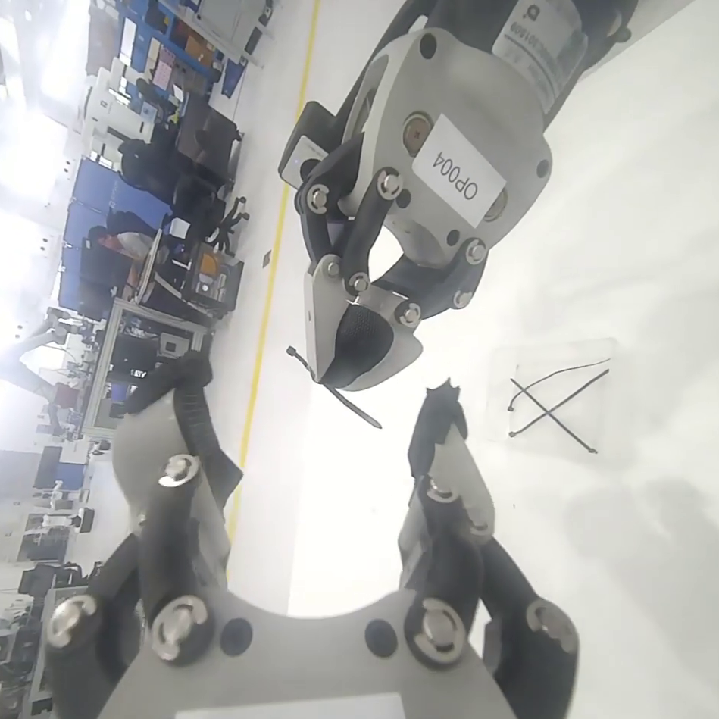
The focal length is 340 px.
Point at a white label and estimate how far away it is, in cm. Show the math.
Position in the image: (449, 165)
Edge pixels: (425, 140), (492, 203)
Apparent size = sqrt((492 - 425)**2 + (203 - 140)**2) = 92 px
Real size ~ 3.9 cm
Distance = focal length * real size / apparent size = 340 * 3.9 / 92 = 14.4 cm
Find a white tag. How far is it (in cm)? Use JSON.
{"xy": [540, 40], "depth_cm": 12.6}
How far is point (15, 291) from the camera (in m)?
4.462
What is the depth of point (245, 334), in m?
2.738
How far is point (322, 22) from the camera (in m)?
2.687
